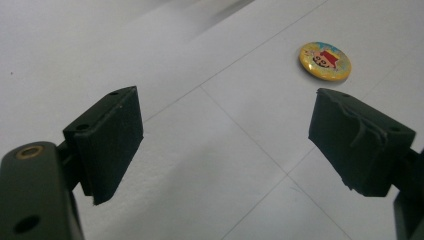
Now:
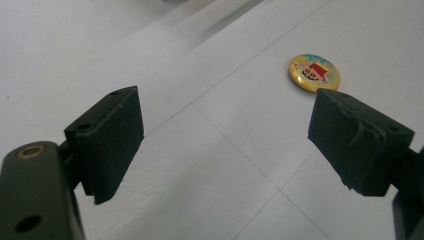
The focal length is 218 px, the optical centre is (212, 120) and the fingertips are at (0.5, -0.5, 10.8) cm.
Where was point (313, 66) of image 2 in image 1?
[324, 54]
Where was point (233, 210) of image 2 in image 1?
[240, 193]
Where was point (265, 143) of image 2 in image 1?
[274, 128]
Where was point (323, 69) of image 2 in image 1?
[334, 57]
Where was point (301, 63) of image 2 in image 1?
[312, 50]
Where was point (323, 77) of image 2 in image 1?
[334, 65]
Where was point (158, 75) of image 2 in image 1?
[165, 57]
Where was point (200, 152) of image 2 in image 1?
[207, 134]
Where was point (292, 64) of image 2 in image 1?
[303, 51]
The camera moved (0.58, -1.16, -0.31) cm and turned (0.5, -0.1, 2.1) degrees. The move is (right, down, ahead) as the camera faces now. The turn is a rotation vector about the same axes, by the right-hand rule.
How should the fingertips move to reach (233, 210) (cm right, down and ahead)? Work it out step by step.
In image 1: (240, 193)
Lens distortion: small
Without the rotation = (240, 193) rotated by (-0.5, 0.1, -2.1) degrees = (243, 194)
Parallax in y = 194 − 210 = -16 px
Pixels from centre = 194 − 120 = 74 px
Depth = (focal length × move down − pixels from centre × move ahead) ÷ parallax = (218 × (-1.16) − 74 × (-0.31)) ÷ (-16) = (-252.88 − (-22.94)) ÷ (-16) = -229.94 ÷ (-16) = 14.4 cm
Right of the camera = (x − centre x) × depth ÷ focal length = (233 − 212) × 14.4 ÷ 218 = 1.4 cm
Down from the camera = (y − centre y) × depth ÷ focal length = (210 − 120) × 14.4 ÷ 218 = 5.9 cm
Offset = (right, down, depth) − fingertips = (1.4, 5.9, 14.4) − (0.5, -0.5, 10.8) = (0.9, 6.4, 3.6) cm
Between the fingers? no
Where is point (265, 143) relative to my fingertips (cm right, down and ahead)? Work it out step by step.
In image 1: (274, 128)
Lens distortion: small
Without the rotation = (274, 128) rotated by (-0.5, 0.1, -2.1) degrees = (275, 128)
Parallax in y = 128 − 143 = -15 px
Pixels from centre = 128 − 120 = 8 px
Depth = (focal length × move down − pixels from centre × move ahead) ÷ parallax = (218 × (-1.16) − 8 × (-0.31)) ÷ (-15) = (-252.88 − (-2.48)) ÷ (-15) = -250.4 ÷ (-15) = 16.7 cm
Right of the camera = (x − centre x) × depth ÷ focal length = (265 − 212) × 16.7 ÷ 218 = 4.1 cm
Down from the camera = (y − centre y) × depth ÷ focal length = (143 − 120) × 16.7 ÷ 218 = 1.8 cm
Offset = (right, down, depth) − fingertips = (4.1, 1.8, 16.7) − (0.5, -0.5, 10.8) = (3.6, 2.3, 5.9) cm
Between the fingers? no
